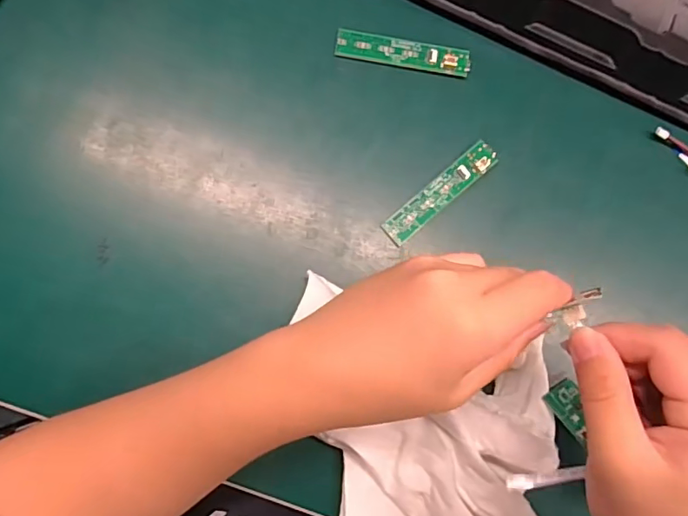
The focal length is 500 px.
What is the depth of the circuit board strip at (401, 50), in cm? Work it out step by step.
Endpoints: (335, 41), (471, 65)
Actual span ~ 8.5 cm
Span in pixels = sqrt((471 - 335)**2 + (65 - 41)**2) = 138 px
Distance from the camera = focal length * actual span / span in pixels = 500 * 8.5 / 138 = 30.8 cm
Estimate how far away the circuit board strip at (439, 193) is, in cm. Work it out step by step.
Endpoints: (388, 237), (492, 148)
Actual span ~ 8.2 cm
Span in pixels = sqrt((492 - 388)**2 + (237 - 148)**2) = 137 px
Distance from the camera = focal length * actual span / span in pixels = 500 * 8.2 / 137 = 29.9 cm
